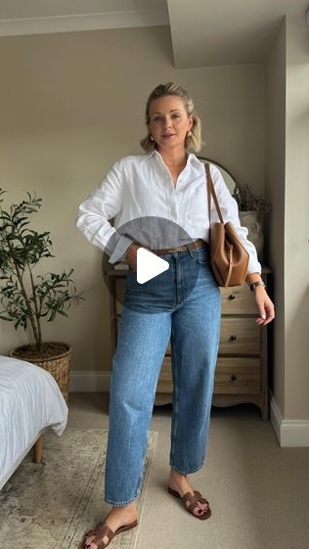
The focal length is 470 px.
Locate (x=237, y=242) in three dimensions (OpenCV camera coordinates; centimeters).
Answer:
(27, -10, 150)

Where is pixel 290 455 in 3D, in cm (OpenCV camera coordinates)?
(63, 83, 218)

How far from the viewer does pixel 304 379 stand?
2.24m

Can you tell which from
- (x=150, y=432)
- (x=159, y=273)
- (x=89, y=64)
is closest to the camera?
(x=159, y=273)

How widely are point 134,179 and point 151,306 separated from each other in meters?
0.42

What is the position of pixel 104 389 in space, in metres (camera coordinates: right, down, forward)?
(-0.33, 0.76, 3.11)

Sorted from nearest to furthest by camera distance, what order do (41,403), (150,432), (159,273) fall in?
(159,273) < (41,403) < (150,432)

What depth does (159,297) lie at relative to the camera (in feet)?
5.00

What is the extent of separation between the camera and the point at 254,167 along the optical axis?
2.84m

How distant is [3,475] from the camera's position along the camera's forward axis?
5.14 feet

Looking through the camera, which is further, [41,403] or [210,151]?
[210,151]

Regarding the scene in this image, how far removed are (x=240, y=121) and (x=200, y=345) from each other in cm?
176

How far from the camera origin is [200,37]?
237 cm

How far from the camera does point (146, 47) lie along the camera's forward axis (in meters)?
2.84

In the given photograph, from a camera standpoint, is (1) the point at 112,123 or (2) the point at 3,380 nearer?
(2) the point at 3,380

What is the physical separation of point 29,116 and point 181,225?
1912 millimetres

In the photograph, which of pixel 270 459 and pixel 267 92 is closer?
pixel 270 459

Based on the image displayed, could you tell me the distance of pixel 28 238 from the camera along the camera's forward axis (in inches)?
102

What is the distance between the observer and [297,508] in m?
1.78

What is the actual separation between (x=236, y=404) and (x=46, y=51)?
2.42 m

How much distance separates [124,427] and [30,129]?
85.0 inches

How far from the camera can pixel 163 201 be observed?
1.51m

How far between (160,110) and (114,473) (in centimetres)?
119
